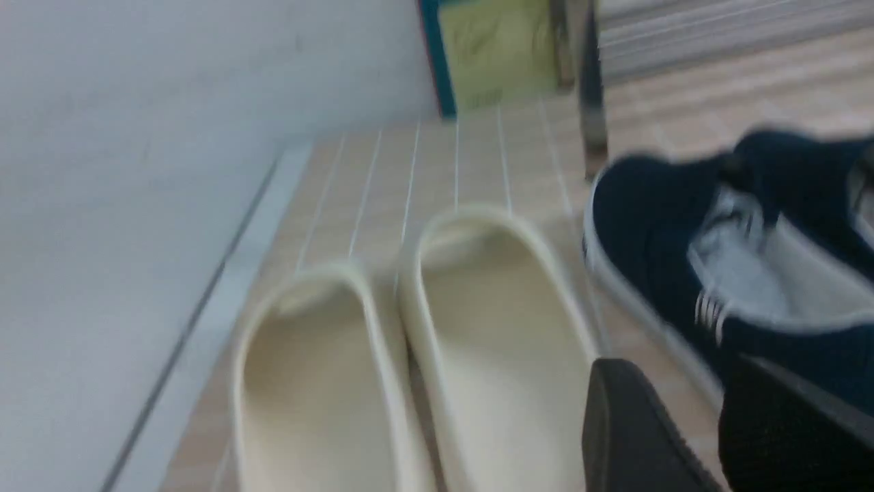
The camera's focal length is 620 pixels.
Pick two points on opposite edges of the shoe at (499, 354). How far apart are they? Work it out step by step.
Real span: about 9.5 cm
Opposite edges: (423, 375), (591, 330)
Apparent span = sqrt((591 - 423)^2 + (375 - 330)^2) = 174 px
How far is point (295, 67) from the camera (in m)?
0.752
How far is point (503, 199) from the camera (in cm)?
58.0
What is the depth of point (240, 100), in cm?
76.4
